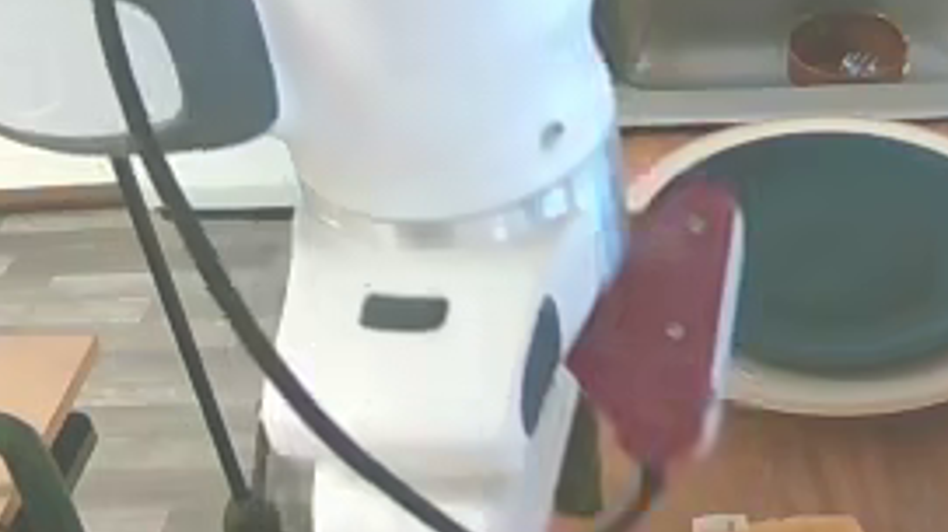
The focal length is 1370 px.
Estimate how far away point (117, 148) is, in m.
0.336
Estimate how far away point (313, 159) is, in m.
0.349
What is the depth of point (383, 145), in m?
0.332
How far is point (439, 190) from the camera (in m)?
0.334
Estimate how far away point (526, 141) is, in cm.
33.6
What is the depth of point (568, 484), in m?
0.519
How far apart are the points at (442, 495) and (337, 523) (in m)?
0.028
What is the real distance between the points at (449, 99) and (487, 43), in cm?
1.8
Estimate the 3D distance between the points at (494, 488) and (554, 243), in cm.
6.1
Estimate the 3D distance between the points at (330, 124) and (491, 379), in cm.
7.3
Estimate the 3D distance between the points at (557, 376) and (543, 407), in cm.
1.8
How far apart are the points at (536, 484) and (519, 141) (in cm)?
12.2
